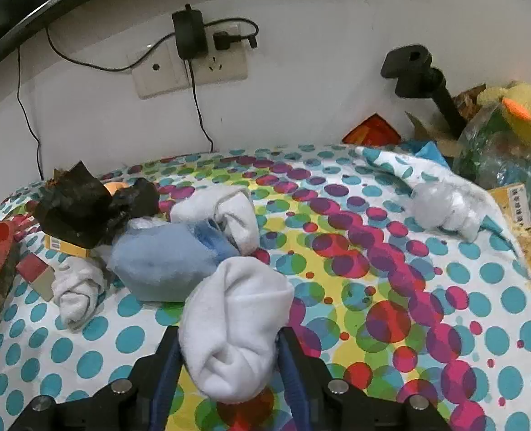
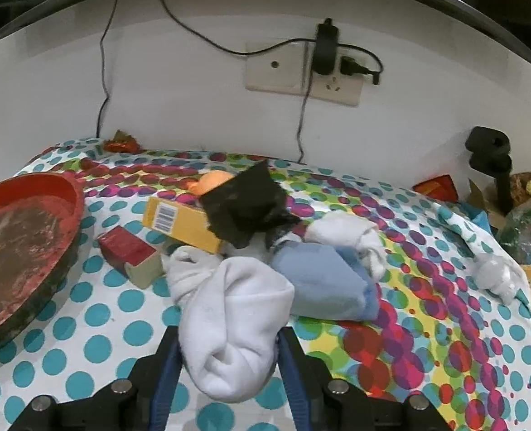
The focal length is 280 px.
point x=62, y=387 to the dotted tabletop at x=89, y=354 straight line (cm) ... 3.7
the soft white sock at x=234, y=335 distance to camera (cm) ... 9.3
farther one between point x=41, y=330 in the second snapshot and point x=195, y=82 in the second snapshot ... point x=195, y=82 in the second snapshot
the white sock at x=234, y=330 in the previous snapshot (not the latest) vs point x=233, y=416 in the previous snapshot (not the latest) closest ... white sock at x=234, y=330 in the previous snapshot (not the latest)
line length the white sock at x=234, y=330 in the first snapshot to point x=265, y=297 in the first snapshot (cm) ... 1.8
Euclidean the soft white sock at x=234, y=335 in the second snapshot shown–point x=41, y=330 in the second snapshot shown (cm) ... 19.8
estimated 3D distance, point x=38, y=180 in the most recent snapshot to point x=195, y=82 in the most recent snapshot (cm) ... 28.9
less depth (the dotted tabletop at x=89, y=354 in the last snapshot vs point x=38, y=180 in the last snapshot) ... dotted tabletop at x=89, y=354 in the last snapshot
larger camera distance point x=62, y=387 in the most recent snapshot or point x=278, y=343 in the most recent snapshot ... point x=62, y=387 in the most recent snapshot
